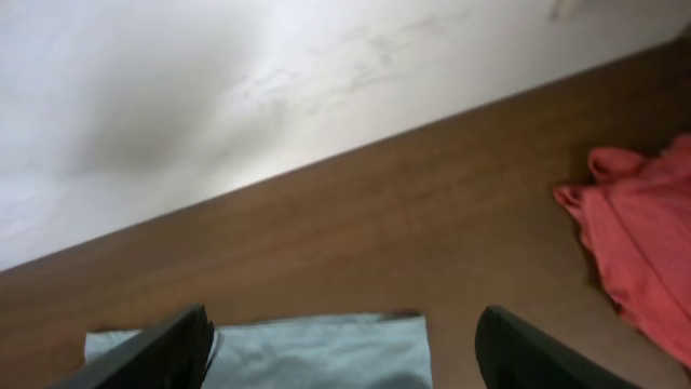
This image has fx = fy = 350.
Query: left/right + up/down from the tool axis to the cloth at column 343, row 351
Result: 0.0 cm right and 28.7 cm down.
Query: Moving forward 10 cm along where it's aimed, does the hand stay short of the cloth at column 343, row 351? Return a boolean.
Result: True
